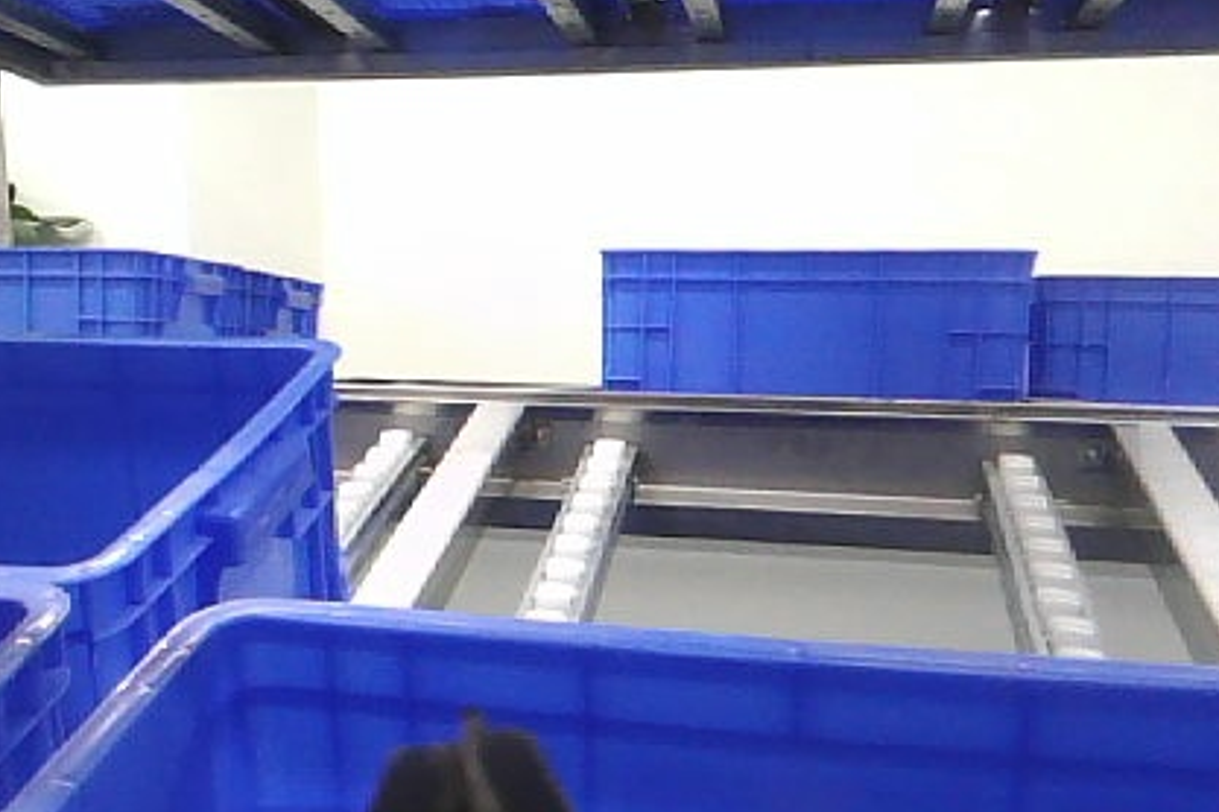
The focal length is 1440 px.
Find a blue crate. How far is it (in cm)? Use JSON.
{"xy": [928, 325], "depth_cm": 144.2}
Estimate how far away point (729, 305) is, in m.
1.489
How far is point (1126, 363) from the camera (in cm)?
173.1
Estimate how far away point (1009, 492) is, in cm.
103.5
